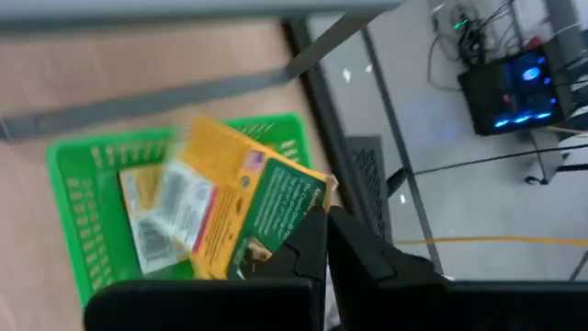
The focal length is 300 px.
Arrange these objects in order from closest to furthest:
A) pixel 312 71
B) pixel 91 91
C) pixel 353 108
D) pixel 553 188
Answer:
pixel 91 91, pixel 312 71, pixel 353 108, pixel 553 188

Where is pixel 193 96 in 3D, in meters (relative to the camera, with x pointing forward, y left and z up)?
(0.241, 0.083, 0.057)

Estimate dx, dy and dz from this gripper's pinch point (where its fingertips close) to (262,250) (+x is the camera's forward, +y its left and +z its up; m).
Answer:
(0.019, 0.025, -0.018)

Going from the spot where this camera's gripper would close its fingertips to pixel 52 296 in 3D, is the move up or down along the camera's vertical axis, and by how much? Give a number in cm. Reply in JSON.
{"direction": "down", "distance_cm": 6.2}

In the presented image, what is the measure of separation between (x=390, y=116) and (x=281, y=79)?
56.92 inches

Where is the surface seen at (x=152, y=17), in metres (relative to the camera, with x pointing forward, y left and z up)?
(0.103, 0.050, 0.052)

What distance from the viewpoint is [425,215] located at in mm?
1704

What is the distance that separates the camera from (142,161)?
20.2cm

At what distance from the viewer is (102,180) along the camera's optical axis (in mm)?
194

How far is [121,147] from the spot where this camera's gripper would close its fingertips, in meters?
0.14

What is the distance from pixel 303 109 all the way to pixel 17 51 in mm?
214

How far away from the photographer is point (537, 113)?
5.971 ft

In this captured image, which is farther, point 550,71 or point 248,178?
point 550,71

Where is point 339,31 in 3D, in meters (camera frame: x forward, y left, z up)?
(0.218, -0.032, 0.099)

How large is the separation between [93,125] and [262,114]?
13.0 centimetres

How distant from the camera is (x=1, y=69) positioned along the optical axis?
18.1 centimetres

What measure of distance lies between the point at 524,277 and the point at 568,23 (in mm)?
1764

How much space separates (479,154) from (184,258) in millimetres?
2308

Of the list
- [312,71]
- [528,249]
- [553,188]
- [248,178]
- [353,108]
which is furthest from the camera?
[553,188]

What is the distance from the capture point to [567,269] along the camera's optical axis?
266.5 centimetres

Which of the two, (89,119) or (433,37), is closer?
(89,119)

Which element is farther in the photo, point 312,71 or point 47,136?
point 312,71

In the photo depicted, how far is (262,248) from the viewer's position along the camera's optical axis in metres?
0.13

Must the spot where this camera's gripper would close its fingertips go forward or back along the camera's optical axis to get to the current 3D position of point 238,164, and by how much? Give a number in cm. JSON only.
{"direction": "forward", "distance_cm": 3.5}

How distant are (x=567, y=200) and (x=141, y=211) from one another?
3629 millimetres

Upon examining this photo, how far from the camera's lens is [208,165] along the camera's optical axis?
158 millimetres

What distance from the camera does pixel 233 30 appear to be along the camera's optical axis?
0.871 feet
